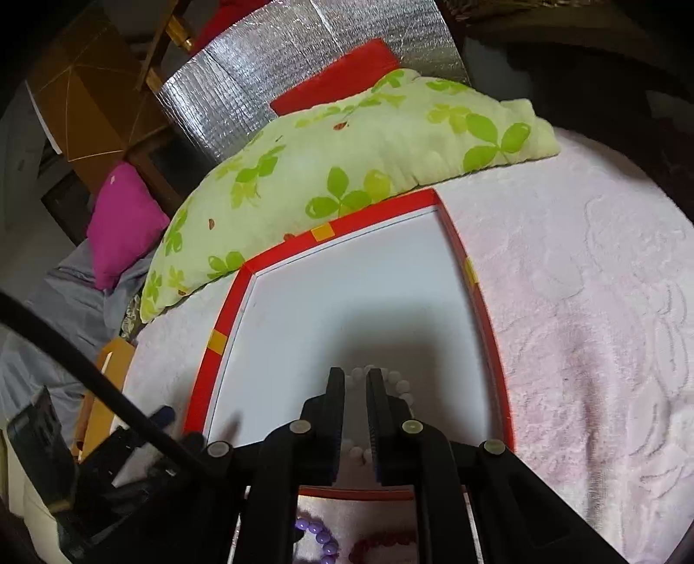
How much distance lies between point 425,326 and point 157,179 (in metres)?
1.005

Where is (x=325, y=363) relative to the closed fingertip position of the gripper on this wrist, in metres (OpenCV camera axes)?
(-0.022, 0.010, 0.082)

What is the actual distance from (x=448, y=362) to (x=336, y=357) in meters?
0.088

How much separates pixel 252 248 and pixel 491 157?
36.2cm

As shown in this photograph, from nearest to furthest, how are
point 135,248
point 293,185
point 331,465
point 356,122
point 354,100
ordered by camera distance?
point 331,465
point 356,122
point 293,185
point 354,100
point 135,248

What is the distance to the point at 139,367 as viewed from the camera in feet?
1.375

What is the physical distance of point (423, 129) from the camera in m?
0.266

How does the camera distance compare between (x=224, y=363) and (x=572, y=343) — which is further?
(x=224, y=363)

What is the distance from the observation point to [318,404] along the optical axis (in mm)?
97

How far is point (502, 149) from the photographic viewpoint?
0.820 ft

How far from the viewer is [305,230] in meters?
0.360

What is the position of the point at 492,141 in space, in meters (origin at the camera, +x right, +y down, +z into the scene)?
(0.173, -0.201, 0.248)

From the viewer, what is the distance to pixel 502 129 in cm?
23.8

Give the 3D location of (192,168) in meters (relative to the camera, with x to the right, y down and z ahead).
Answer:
(-0.636, -0.549, 0.820)

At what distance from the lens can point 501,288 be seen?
188mm

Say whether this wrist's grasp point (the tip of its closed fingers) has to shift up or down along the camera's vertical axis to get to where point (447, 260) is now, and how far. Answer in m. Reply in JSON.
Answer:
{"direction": "up", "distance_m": 0.076}

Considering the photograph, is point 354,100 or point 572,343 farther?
point 354,100

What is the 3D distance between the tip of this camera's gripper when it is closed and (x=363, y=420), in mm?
56

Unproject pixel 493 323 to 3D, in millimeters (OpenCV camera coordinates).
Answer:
(104, 13, 175)

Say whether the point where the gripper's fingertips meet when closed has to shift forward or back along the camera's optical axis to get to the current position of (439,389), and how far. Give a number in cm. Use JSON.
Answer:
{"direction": "forward", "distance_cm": 3.1}

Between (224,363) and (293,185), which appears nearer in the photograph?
(224,363)

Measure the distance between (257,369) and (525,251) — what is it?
27.1 centimetres

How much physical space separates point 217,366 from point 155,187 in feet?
2.723

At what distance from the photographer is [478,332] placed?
0.170 m

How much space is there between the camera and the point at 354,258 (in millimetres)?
275

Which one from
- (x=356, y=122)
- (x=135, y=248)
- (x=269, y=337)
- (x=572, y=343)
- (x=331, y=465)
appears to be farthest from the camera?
(x=135, y=248)
